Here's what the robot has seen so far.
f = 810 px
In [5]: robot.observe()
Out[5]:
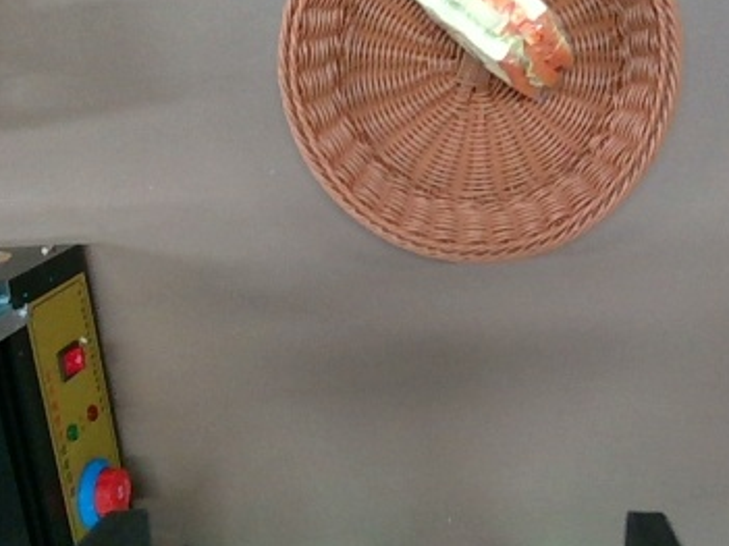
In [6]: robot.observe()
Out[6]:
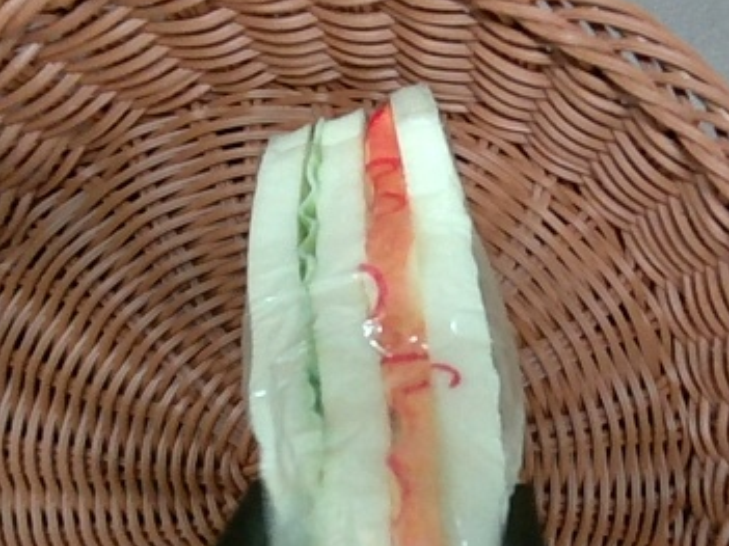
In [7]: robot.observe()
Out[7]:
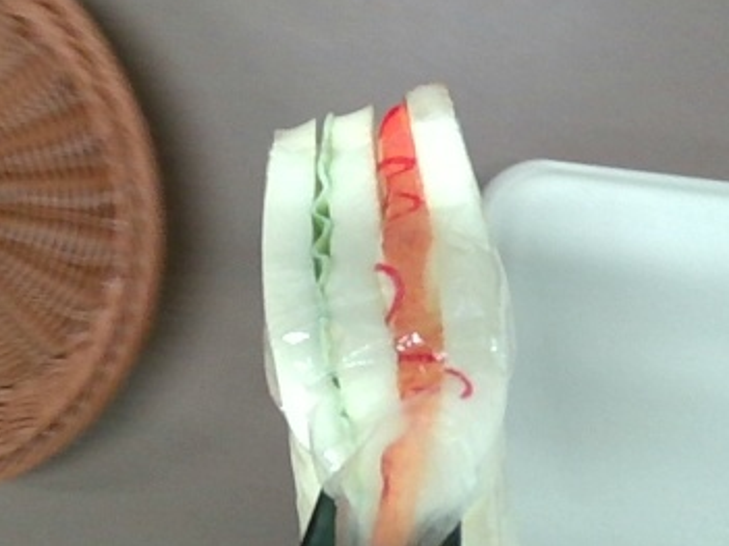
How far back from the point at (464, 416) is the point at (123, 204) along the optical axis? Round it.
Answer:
23 centimeters.
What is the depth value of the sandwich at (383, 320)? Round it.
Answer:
15 centimeters.
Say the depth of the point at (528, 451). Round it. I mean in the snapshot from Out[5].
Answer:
72 centimeters.
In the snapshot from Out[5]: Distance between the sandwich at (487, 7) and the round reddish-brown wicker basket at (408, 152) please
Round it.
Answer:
16 centimeters.
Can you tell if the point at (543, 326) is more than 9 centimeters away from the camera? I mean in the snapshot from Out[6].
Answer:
Yes.
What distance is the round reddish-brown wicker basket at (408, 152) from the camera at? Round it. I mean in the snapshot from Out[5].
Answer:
65 centimeters.
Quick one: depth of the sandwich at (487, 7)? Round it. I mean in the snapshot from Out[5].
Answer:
51 centimeters.
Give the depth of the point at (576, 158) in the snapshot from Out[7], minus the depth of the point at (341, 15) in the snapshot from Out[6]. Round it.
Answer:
20 centimeters.
